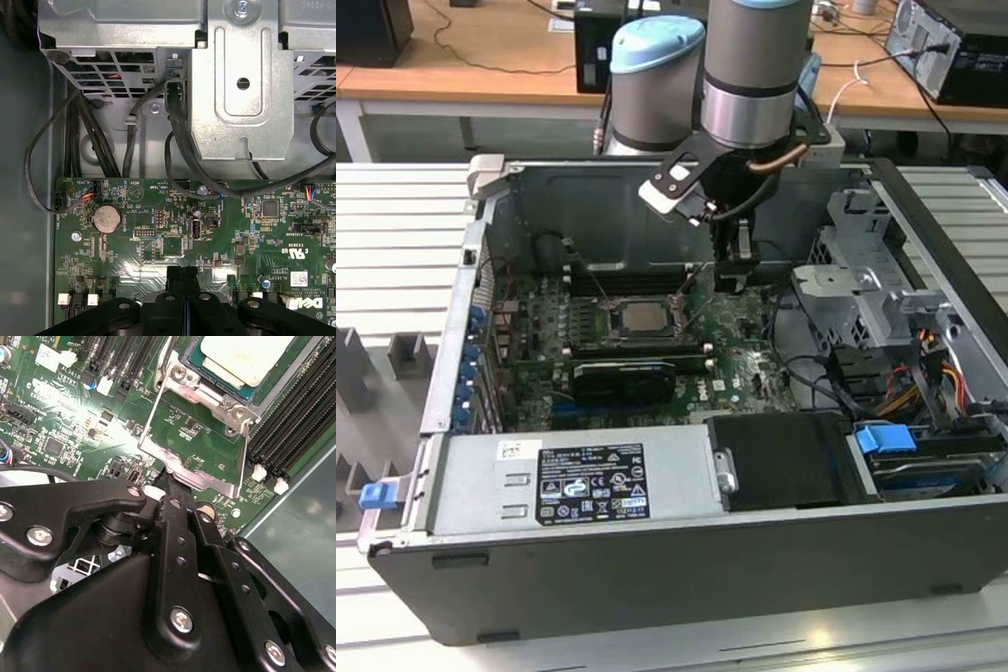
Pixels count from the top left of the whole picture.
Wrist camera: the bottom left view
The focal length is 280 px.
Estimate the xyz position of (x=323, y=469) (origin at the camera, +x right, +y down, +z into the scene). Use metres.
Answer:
(0.106, -0.024, 0.193)

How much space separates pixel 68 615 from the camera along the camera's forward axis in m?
0.06

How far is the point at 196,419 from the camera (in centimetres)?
18.5

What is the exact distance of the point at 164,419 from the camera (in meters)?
0.18

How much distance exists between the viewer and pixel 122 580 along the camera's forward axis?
7.3 centimetres

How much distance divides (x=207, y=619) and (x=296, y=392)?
0.523 ft

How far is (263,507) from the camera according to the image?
22.6cm

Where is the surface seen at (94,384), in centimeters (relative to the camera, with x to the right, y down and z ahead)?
(-4.4, -7.1, 16.2)

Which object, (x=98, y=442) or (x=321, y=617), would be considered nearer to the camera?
(x=321, y=617)

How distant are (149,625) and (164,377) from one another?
0.483 feet

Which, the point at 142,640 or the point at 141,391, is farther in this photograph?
the point at 141,391

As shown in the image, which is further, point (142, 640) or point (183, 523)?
point (183, 523)

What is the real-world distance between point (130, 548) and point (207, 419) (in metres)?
0.11

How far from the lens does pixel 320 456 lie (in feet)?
0.65

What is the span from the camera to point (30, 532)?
0.221 ft

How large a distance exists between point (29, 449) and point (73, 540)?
0.430ft

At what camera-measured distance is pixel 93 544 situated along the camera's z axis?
0.345ft
